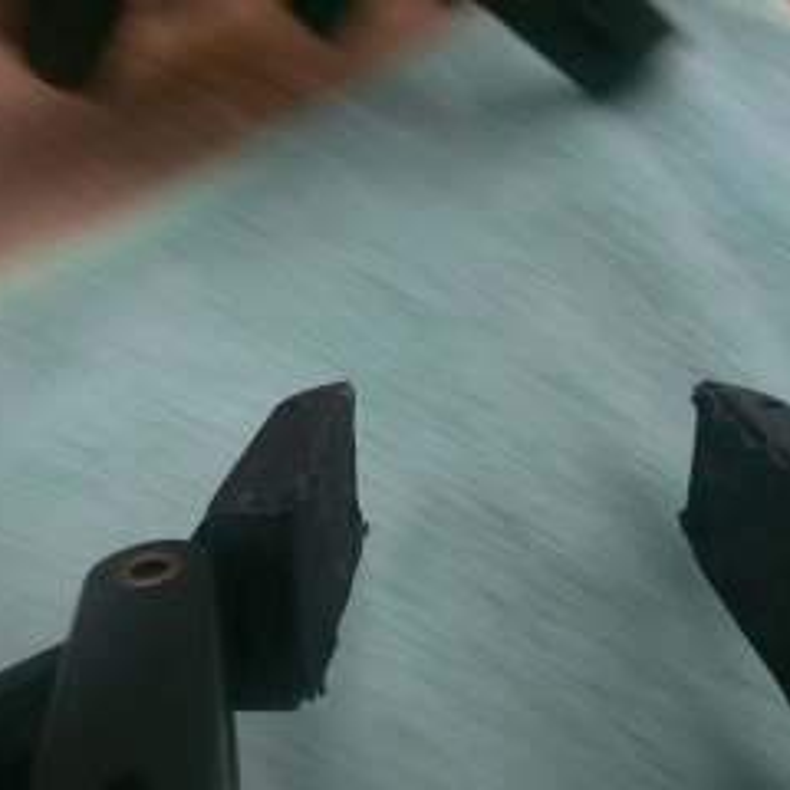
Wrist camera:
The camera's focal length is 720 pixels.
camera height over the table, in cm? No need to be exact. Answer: 12 cm.
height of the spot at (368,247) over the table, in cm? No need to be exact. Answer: 0 cm.
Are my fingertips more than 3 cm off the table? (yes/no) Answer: No.
